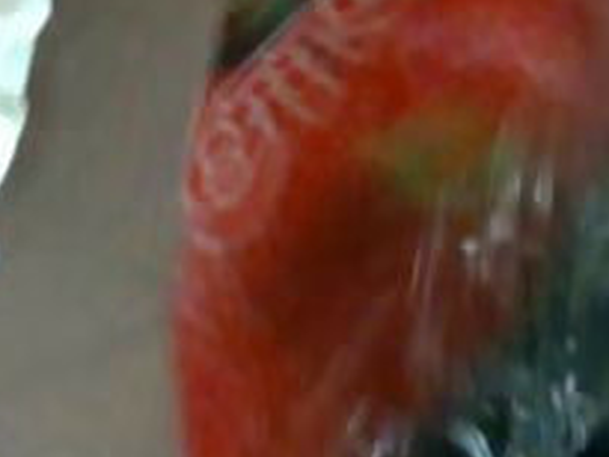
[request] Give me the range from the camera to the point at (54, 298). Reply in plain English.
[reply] In camera coordinates, the point at (54, 298) has a depth of 0.190m.
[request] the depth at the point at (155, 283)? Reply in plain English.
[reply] Measured from the camera, the point at (155, 283) is 0.192m away.
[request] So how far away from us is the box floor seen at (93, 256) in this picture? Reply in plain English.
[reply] In this image, the depth of the box floor seen at (93, 256) is roughly 0.191m.
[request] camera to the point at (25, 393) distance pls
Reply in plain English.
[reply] The distance from the camera to the point at (25, 393) is 0.190m.
